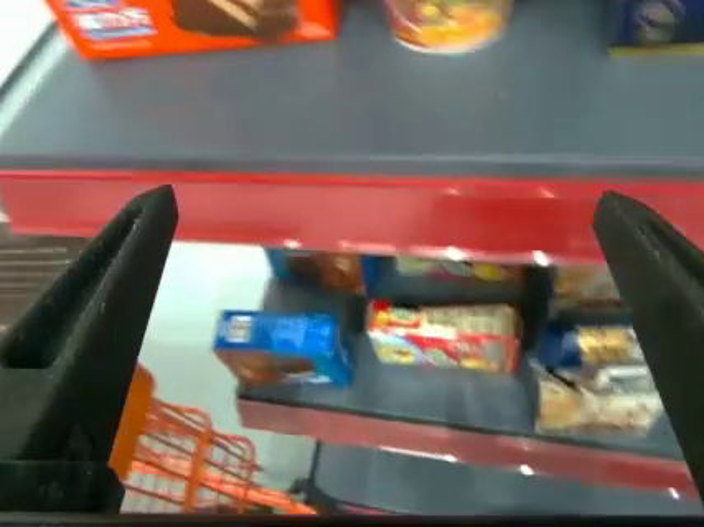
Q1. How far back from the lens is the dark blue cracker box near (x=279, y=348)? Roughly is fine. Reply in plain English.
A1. Measured from the camera, the dark blue cracker box near (x=279, y=348) is 59 cm away.

